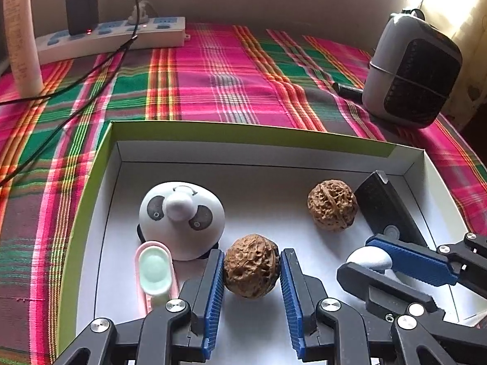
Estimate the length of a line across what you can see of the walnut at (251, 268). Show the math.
True span ≈ 2.9 cm
Edges: (251, 234), (251, 298)
Apparent span = 298 − 234 = 64 px
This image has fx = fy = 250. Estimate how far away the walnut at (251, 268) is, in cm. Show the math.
Depth = focal length × true span ÷ apparent span = 250 × 2.9 ÷ 64 = 11.3 cm
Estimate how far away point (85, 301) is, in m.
0.089
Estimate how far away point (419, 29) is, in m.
0.174
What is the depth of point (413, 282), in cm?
14.3
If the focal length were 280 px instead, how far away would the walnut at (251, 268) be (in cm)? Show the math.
Depth = focal length × true span ÷ apparent span = 280 × 2.9 ÷ 64 = 12.7 cm
